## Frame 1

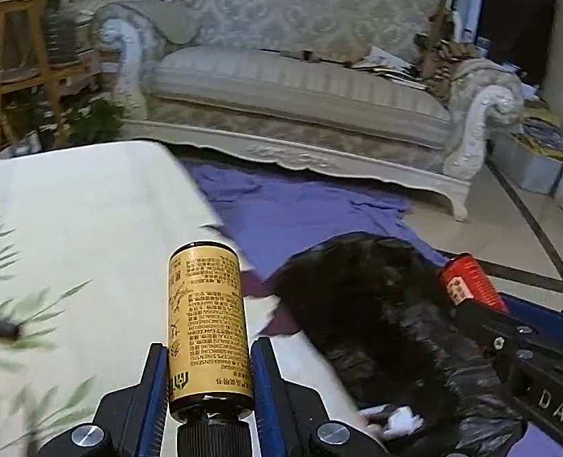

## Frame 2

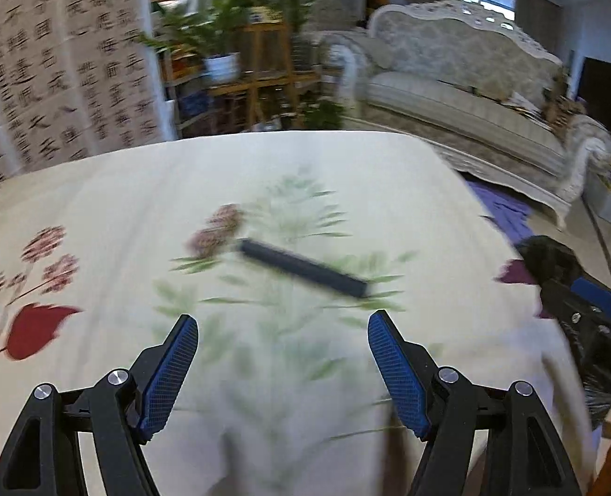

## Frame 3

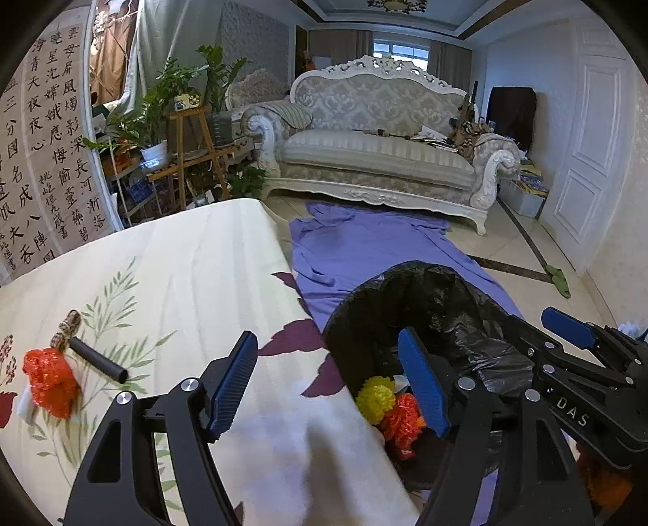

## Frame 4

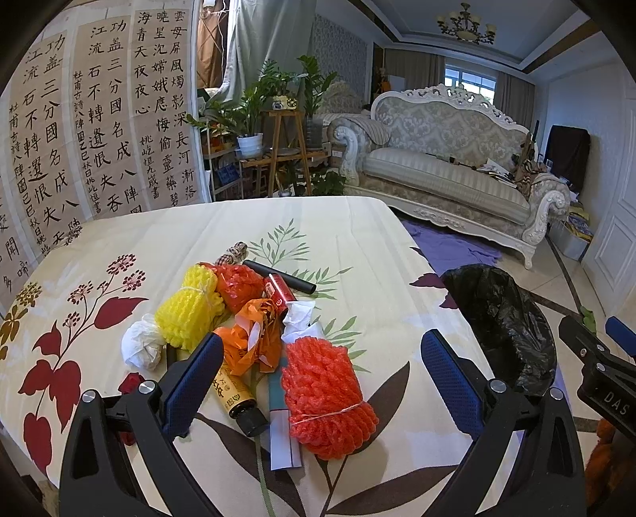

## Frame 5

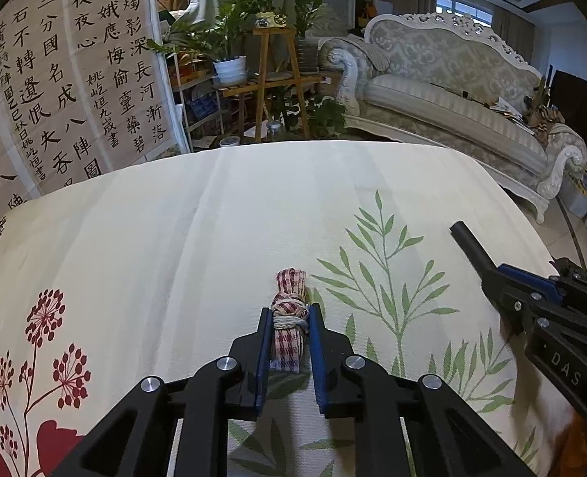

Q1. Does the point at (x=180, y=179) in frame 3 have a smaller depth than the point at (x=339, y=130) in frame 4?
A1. yes

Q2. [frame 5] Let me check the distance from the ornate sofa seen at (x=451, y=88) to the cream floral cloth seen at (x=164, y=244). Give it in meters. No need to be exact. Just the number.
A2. 2.1

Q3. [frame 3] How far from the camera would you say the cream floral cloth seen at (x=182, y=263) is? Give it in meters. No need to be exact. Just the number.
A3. 0.2

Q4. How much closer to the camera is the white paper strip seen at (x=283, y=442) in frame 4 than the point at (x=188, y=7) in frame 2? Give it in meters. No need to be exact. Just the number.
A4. 0.8

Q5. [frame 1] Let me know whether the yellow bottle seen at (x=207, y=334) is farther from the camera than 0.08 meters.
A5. yes

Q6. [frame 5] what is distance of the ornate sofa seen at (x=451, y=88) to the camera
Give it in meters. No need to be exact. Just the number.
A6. 1.4

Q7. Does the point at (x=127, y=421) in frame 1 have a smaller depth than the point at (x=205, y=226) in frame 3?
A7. yes

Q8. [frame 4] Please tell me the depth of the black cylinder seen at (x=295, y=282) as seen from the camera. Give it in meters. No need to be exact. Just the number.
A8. 0.3

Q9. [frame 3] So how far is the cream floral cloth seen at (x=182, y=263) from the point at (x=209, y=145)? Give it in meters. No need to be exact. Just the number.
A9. 1.2

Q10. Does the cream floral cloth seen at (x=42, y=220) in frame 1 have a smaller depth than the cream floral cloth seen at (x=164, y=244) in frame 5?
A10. no

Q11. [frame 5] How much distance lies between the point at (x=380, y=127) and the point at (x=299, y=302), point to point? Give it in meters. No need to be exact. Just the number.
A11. 1.6

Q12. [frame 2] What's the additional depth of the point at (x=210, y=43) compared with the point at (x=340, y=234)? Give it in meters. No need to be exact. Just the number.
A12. 0.8

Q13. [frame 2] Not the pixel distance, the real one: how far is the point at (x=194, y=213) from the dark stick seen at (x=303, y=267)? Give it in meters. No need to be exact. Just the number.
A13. 0.1

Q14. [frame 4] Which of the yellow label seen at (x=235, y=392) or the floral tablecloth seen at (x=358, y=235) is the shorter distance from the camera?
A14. yellow label

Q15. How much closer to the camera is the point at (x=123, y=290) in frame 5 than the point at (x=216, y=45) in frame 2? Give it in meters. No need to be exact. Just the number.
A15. 0.9

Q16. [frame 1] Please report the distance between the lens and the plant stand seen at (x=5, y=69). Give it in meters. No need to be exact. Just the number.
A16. 1.1

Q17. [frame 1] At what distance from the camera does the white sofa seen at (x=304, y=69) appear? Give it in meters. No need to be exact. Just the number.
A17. 1.6

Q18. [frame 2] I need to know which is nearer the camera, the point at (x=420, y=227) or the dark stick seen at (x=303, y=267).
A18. dark stick seen at (x=303, y=267)

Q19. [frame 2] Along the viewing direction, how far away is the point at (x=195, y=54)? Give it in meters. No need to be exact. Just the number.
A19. 1.2

